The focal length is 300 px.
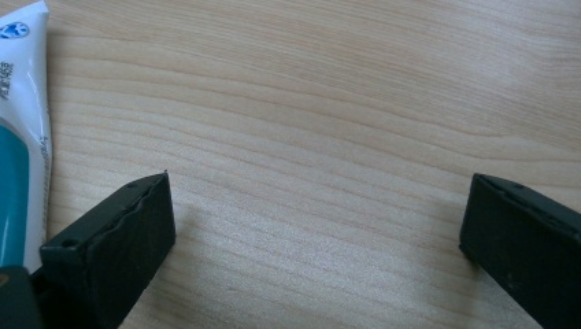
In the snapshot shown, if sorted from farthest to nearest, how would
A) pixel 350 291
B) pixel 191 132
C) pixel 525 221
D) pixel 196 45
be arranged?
pixel 196 45, pixel 191 132, pixel 350 291, pixel 525 221

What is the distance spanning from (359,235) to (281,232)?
26 millimetres

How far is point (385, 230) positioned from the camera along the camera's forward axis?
9.8 cm

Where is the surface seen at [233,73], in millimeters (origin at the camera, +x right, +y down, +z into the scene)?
(-24, -39, 129)

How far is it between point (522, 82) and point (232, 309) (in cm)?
14.5

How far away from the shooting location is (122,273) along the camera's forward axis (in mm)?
62

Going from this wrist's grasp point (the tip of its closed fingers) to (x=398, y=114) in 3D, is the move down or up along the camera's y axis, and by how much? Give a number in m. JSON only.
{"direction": "up", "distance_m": 0.026}

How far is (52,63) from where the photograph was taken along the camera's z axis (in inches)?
5.22

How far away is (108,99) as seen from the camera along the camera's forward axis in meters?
0.12

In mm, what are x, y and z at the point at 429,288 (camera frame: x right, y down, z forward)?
(43, 38, 91)

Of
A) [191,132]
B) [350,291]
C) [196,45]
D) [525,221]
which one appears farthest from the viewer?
[196,45]

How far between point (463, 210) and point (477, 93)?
53 mm

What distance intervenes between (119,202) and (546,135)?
0.15 meters

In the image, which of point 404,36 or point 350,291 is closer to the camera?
point 350,291

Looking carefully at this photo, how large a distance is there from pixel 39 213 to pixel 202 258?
2.07 inches

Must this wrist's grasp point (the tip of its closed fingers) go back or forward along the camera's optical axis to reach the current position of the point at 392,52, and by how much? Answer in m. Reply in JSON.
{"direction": "forward", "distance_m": 0.021}

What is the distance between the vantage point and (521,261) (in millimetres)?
66

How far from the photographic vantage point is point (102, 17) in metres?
0.15

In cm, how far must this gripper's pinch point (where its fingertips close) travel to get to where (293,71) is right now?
5.0

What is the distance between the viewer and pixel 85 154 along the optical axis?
0.365 feet

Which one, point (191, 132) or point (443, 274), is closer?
point (443, 274)

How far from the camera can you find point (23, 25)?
0.12 metres

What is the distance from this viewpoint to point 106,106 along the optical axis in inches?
4.78

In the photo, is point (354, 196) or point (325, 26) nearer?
point (354, 196)

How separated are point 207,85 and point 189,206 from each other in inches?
2.09

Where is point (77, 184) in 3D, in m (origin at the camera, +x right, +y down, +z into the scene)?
(-0.076, 0.007, 0.106)

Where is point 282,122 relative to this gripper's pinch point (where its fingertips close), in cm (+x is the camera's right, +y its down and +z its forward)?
(-1.2, -2.3, 0.4)
